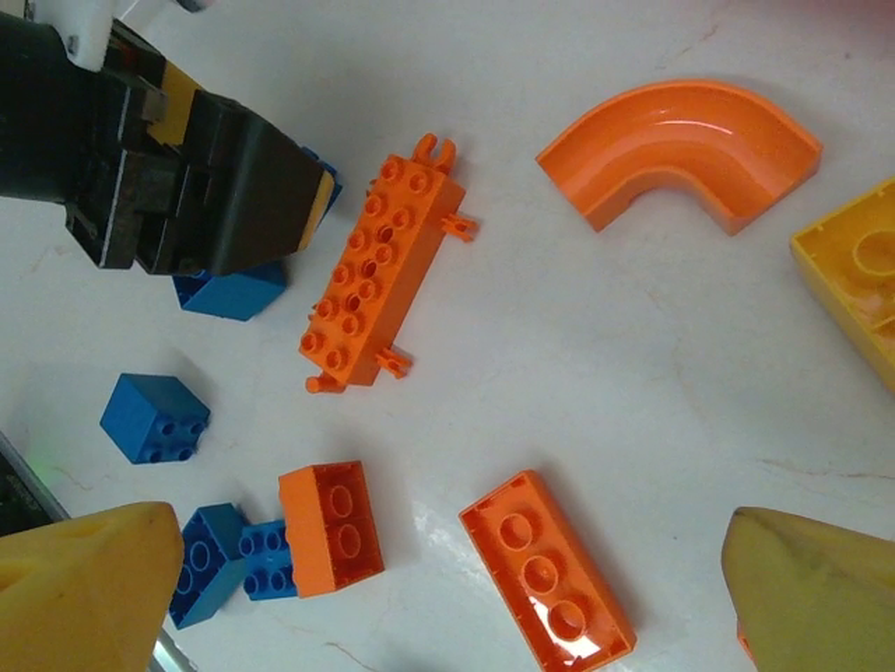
What is the projected distance from the fingertips to the orange brick along the approach direction? (Unit: centimetres)

6.4 cm.

What's the horizontal offset of the orange brick from the tool tip in this view? (Unit: centimetres)

3.4 cm right.

Is moving up or moving down in the wrist cam view what aims the gripper at the orange brick?

Down.

